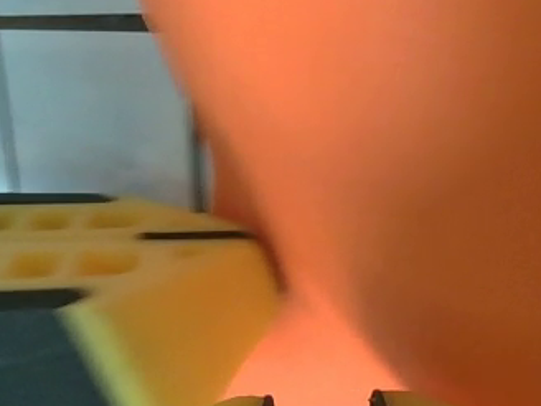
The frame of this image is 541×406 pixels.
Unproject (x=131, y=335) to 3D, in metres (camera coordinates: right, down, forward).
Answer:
(-0.021, 0.020, 0.101)

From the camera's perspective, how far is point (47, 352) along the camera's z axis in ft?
0.322

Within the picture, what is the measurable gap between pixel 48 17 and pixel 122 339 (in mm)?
110

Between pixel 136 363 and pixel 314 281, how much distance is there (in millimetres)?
36

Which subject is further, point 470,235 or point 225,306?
point 225,306

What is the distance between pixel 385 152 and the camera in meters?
0.100

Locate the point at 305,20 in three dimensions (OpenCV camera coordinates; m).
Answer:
(0.006, -0.030, 0.105)

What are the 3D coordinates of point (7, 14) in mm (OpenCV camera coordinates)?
(-77, -55, 194)

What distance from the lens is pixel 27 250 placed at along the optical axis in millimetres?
117

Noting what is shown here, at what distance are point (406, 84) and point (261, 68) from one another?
31mm

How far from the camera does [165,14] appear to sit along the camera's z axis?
134 millimetres

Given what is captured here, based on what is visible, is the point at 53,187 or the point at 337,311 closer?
the point at 337,311

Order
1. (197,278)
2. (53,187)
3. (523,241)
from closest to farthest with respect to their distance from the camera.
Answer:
(523,241) → (197,278) → (53,187)

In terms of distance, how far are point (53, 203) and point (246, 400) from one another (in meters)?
0.072

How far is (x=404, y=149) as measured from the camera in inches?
3.81

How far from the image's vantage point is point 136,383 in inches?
4.00

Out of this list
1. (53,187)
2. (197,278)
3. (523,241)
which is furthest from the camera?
(53,187)

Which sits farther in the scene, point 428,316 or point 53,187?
point 53,187

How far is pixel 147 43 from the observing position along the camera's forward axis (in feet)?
0.476

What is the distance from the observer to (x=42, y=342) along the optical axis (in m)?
0.097

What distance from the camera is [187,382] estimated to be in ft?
0.357

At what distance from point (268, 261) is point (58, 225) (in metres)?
0.042
